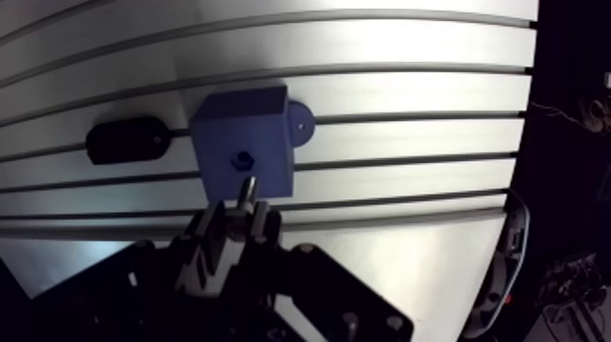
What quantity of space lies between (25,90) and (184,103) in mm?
209

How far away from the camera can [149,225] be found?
1.335 ft

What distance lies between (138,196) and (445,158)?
0.350 metres

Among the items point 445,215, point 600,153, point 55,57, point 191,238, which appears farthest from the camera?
point 600,153

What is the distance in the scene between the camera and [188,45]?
288 millimetres

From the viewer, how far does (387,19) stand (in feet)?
0.908

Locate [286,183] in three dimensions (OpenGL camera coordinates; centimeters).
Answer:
(-1.2, -0.2, -28.3)

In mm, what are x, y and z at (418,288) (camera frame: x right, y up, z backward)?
(162, -150, -448)

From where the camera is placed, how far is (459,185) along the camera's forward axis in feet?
1.209

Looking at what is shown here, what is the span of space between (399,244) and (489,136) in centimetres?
16.4

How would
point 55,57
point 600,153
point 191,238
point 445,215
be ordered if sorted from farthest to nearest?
point 600,153 > point 445,215 > point 55,57 > point 191,238

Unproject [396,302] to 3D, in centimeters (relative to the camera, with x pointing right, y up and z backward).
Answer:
(13.6, -17.5, -46.6)

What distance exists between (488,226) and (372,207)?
0.154 meters

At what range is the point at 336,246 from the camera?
406 mm

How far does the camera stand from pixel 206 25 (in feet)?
0.935

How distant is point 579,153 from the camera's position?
1404 mm

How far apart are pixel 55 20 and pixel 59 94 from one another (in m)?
0.083

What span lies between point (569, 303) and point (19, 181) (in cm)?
259.4

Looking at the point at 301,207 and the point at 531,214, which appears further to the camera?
the point at 531,214

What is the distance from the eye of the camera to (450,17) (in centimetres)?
27.7

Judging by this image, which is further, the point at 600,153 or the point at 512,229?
the point at 600,153

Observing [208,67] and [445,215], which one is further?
[445,215]

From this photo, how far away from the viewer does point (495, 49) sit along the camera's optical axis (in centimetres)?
28.4
